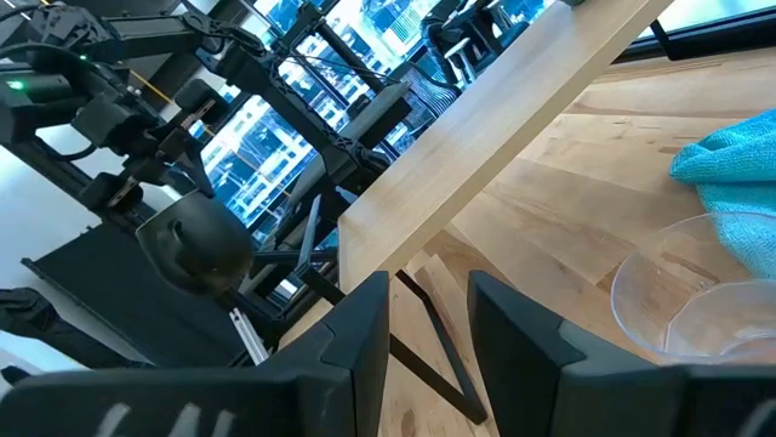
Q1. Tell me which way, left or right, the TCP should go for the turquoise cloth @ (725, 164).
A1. Should be right.

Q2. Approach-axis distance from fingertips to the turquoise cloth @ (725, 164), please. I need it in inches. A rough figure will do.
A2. 6 inches ahead.

